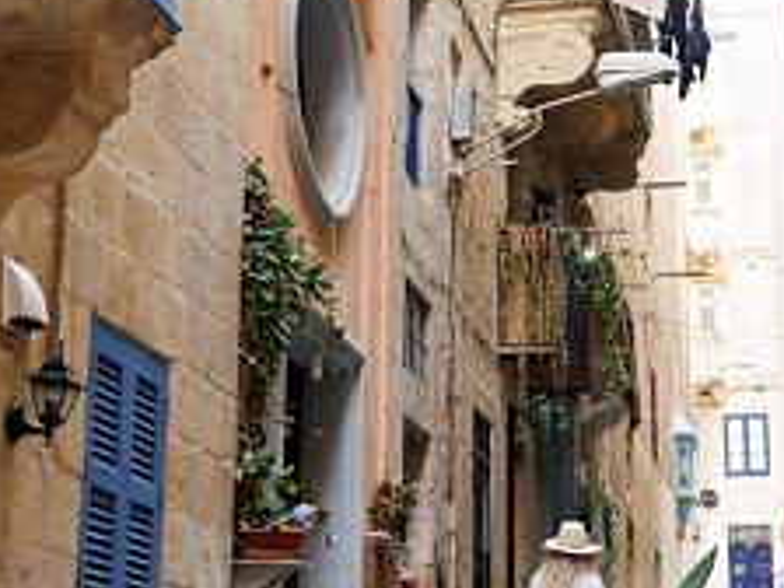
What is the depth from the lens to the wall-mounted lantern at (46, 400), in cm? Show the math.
Edges: (64, 352), (7, 442)
Physical span across the line of sight ~ 37.4 cm
Span in pixels = sqrt((64 - 7)**2 + (442 - 352)**2) = 107 px
Focal length ~ 1630 px
Distance = focal length * physical span / span in pixels = 1630 * 37.4 / 107 = 569.7 cm
